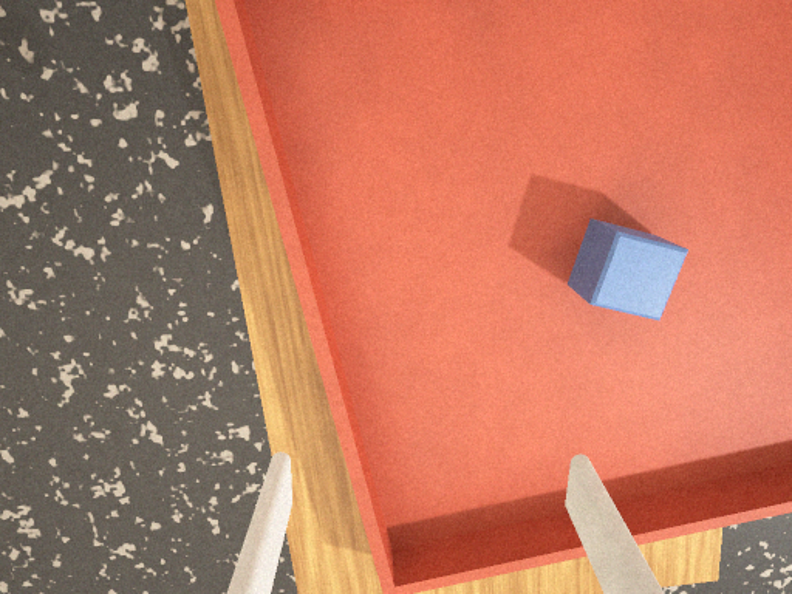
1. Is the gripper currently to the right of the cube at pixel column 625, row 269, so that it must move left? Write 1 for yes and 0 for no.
0
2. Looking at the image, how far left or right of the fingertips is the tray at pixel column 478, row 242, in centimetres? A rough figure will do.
Roughly 3 cm to the right for the tray at pixel column 478, row 242.
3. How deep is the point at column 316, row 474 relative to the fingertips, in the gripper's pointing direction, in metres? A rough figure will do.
0.12 m more.
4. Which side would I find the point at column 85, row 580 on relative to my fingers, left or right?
Going by the photo, left.
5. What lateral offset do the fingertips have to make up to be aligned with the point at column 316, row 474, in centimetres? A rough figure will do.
For the point at column 316, row 474: 4 cm to the left.
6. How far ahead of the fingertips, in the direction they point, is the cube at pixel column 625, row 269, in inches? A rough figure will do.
The cube at pixel column 625, row 269 is 4 in ahead.
